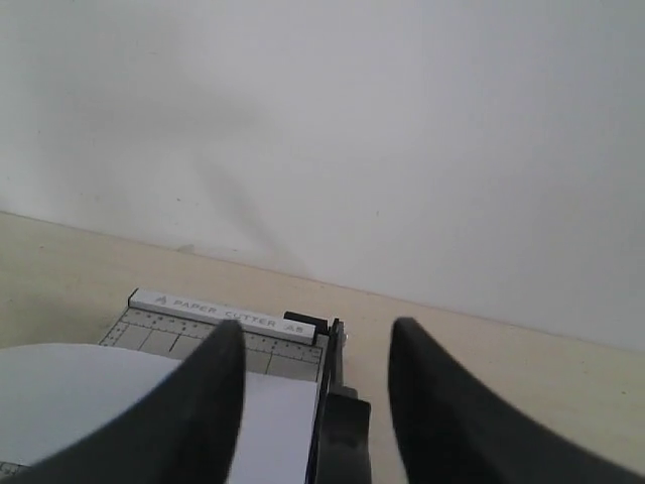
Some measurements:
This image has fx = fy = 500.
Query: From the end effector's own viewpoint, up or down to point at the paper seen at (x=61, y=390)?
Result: down
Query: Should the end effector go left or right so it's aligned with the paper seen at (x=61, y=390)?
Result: left
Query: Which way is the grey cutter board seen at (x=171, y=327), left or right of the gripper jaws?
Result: left
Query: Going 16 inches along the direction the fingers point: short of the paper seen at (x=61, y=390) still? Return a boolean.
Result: false
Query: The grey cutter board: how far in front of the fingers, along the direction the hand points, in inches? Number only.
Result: 10
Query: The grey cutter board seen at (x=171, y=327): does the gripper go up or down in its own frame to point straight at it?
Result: down
